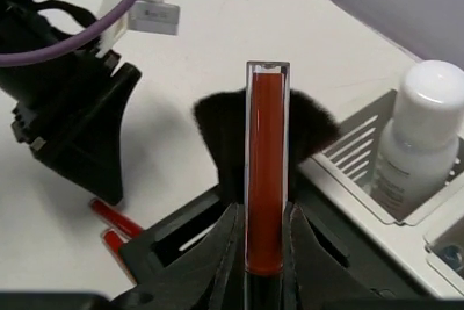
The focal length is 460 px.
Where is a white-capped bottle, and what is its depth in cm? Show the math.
Location: (418, 146)
Opposite edges: (384, 129), (457, 151)
Size in the image = √((457 − 384)² + (151 − 129)²) = 76 px
Actual size ≈ 4.2 cm
Distance from the camera = focal length × actual size ÷ size in the image = 460 × 4.2 ÷ 76 = 25.4 cm
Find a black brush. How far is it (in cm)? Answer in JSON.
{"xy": [219, 113], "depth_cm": 23.4}
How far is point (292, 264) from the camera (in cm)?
9.5
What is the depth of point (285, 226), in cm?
12.4
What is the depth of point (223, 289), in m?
0.083
